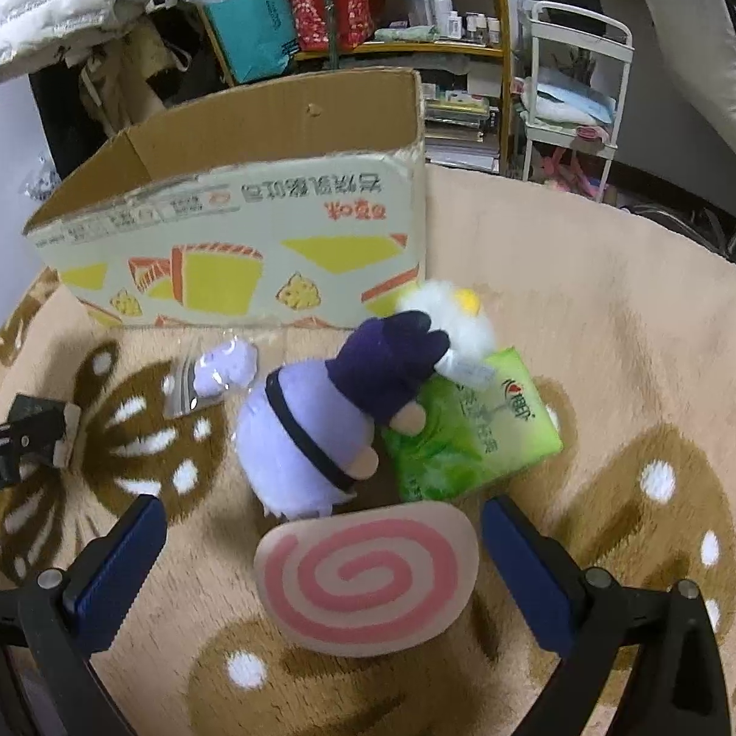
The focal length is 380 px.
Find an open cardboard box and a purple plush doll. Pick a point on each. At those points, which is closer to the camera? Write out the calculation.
Open cardboard box: pixel (252, 254), depth ≈ 17.3 cm
Purple plush doll: pixel (319, 425), depth ≈ 14.3 cm
Comparison: 14.3 < 17.3
Answer: purple plush doll
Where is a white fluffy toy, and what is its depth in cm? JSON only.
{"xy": [450, 318], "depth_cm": 16.2}
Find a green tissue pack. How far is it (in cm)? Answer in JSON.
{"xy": [472, 433], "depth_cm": 14.8}
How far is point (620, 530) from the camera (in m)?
0.134
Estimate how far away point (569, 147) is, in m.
0.503
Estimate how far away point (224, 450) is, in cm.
19.9
